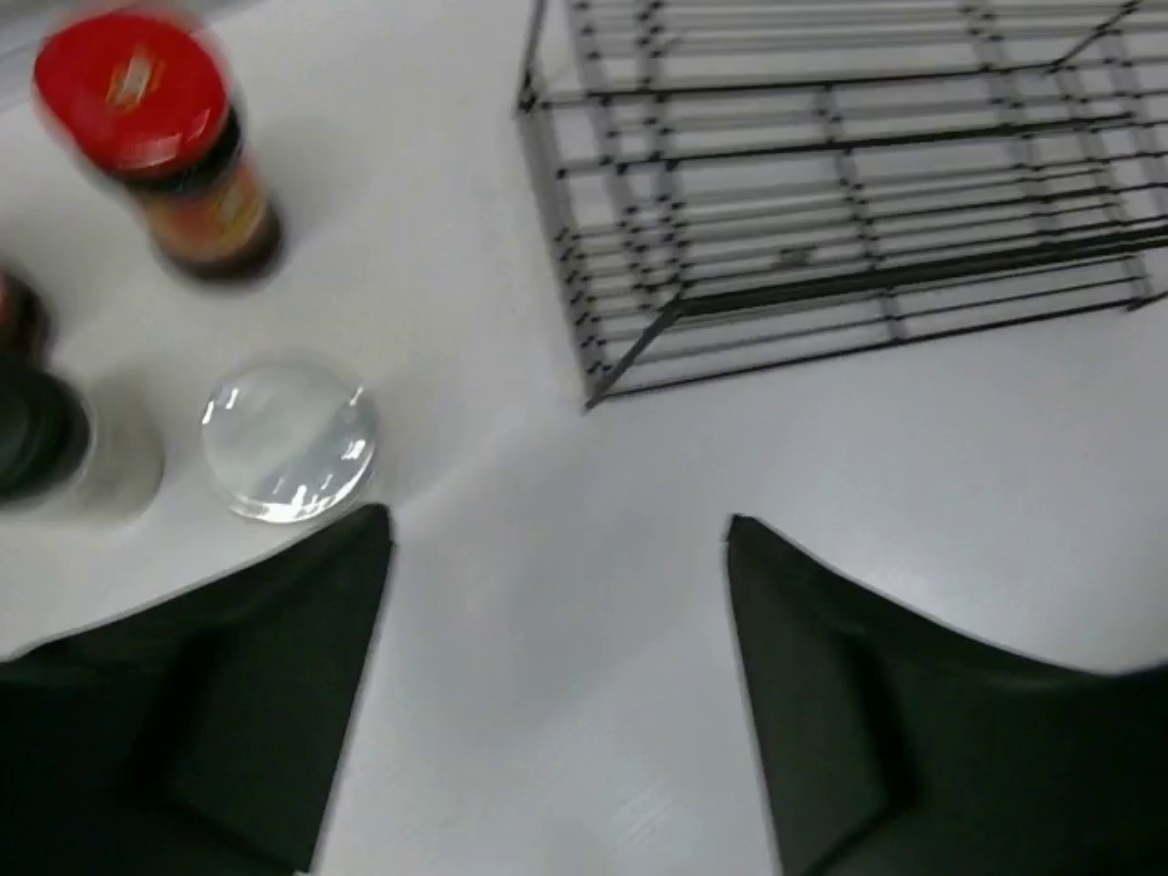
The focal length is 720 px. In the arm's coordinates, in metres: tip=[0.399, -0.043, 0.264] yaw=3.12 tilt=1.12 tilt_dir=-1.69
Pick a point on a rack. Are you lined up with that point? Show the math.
Rack: pixel (776, 183)
Where the gripper would land if lowered vertically: (480, 576)
Offset right in the picture ≈ 0.185 m
Offset up in the picture ≈ 0.261 m
Picture right, in the arm's axes = (cos(yaw), sin(yaw)) = (cos(3.12), sin(3.12)) = (-1.000, 0.022)
Picture up, in the arm's axes = (-sin(yaw), cos(yaw)) = (-0.022, -1.000)
Move = offset right × picture right + offset up × picture up = 0.185 × (-1.000, 0.022) + 0.261 × (-0.022, -1.000) = (-0.191, -0.257) m
Goal = tip + move = (0.399, -0.043) + (-0.191, -0.257) = (0.208, -0.300) m
Length of the move = √((-0.191)² + (-0.257)²) = 0.320 m
Lined up (within 0.02 m)? 0.320 ≥ 0.02, so no
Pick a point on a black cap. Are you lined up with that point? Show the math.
Black cap: pixel (42, 415)
Where the gripper would land if lowered vertically: (480, 576)
Offset right in the picture ≈ -0.170 m
Offset up in the picture ≈ 0.050 m
Picture right, in the arm's axes = (cos(yaw), sin(yaw)) = (cos(3.12), sin(3.12)) = (-1.000, 0.022)
Picture up, in the arm's axes = (-sin(yaw), cos(yaw)) = (-0.022, -1.000)
Move = offset right × picture right + offset up × picture up = -0.170 × (-1.000, 0.022) + 0.050 × (-0.022, -1.000) = (0.169, -0.054) m
Goal = tip + move = (0.399, -0.043) + (0.169, -0.054) = (0.568, -0.097) m
Length of the move = √(0.169² + (-0.054)²) = 0.177 m
Lined up (within 0.02 m)? 0.177 ≥ 0.02, so no
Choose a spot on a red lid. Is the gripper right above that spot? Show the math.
Red lid: pixel (135, 90)
Where the gripper would land if lowered vertically: (480, 576)
Offset right in the picture ≈ -0.145 m
Offset up in the picture ≈ 0.170 m
Picture right, in the arm's axes = (cos(yaw), sin(yaw)) = (cos(3.12), sin(3.12)) = (-1.000, 0.022)
Picture up, in the arm's axes = (-sin(yaw), cos(yaw)) = (-0.022, -1.000)
Move = offset right × picture right + offset up × picture up = -0.145 × (-1.000, 0.022) + 0.170 × (-0.022, -1.000) = (0.141, -0.173) m
Goal = tip + move = (0.399, -0.043) + (0.141, -0.173) = (0.540, -0.216) m
Length of the move = √(0.141² + (-0.173)²) = 0.223 m
Lined up (within 0.02 m)? 0.223 ≥ 0.02, so no
